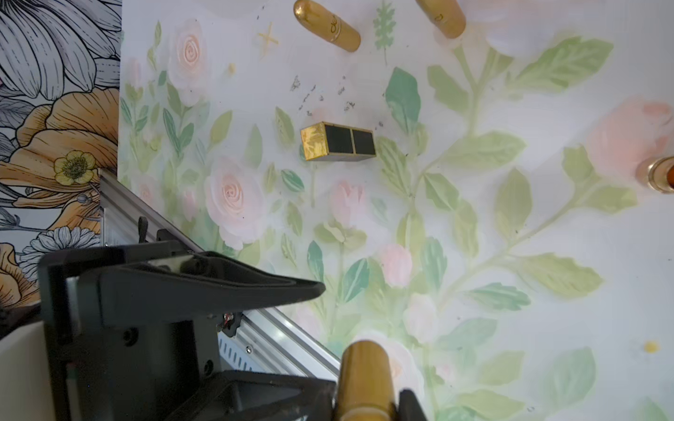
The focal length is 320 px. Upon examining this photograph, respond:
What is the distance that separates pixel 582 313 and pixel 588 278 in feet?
0.085

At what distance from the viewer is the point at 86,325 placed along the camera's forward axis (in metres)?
0.128

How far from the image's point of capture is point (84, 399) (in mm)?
129

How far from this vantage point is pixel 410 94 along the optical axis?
270 millimetres

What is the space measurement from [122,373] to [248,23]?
1.148ft

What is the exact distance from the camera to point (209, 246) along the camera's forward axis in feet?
1.529

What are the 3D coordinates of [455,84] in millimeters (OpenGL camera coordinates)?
(95, 93, -248)

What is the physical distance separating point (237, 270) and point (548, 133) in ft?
0.729

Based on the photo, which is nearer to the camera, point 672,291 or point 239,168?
point 672,291

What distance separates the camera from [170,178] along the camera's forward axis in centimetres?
49.9

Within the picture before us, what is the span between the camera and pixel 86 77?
56.5 centimetres

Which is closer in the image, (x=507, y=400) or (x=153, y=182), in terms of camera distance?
(x=507, y=400)

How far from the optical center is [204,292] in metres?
0.133

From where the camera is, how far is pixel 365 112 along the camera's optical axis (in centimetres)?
29.7

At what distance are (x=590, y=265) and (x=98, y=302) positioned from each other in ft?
0.922

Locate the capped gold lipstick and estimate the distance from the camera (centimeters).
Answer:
(363, 368), 10.1 centimeters

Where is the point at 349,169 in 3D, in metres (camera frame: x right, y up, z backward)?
(0.014, 0.037, -0.315)

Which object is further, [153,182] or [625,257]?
[153,182]
